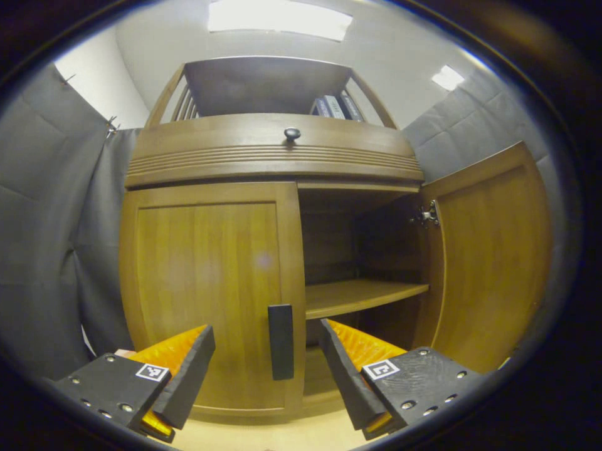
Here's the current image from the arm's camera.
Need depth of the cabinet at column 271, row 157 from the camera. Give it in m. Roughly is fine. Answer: Estimated at 0.32 m.
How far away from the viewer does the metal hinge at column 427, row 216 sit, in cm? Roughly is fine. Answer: Around 36 cm.
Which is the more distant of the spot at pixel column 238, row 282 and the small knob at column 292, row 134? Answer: The more distant is the small knob at column 292, row 134.
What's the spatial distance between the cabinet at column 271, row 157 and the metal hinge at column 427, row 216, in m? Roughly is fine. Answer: Roughly 0.34 m.
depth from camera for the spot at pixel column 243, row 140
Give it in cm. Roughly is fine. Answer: Around 32 cm.
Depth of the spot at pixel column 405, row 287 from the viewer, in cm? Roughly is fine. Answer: The depth is 38 cm.
